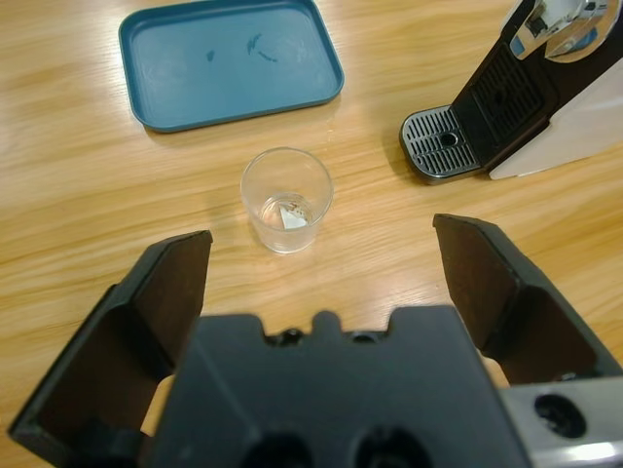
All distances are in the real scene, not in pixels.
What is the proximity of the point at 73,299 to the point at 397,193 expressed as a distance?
34.0 cm

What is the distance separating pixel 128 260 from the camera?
0.904 ft

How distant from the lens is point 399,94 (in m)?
0.363

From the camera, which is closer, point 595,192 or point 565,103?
point 565,103

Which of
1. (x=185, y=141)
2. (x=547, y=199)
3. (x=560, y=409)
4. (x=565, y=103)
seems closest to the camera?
(x=560, y=409)

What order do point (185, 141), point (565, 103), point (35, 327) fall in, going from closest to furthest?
point (565, 103) < point (35, 327) < point (185, 141)

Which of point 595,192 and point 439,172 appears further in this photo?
point 595,192

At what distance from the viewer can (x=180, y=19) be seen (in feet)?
1.141

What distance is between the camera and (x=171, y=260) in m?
0.092

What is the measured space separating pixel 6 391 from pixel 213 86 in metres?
0.357

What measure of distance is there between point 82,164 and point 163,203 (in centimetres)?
9.3

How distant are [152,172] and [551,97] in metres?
0.368

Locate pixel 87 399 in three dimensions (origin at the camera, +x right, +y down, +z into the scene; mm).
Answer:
(-51, 32, 63)

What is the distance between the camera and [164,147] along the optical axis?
308 mm

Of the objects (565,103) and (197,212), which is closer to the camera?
(565,103)

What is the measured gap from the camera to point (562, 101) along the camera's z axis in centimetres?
22.0

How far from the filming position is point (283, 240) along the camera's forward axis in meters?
0.260

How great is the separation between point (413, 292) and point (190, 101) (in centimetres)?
32.1

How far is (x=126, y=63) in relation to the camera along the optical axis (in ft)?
1.038

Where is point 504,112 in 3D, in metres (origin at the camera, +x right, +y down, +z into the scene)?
(0.176, -0.132, 0.270)

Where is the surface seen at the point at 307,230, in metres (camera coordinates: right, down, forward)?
(-0.010, -0.019, 0.252)

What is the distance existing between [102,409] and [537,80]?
333mm

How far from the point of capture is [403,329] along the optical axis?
53 millimetres
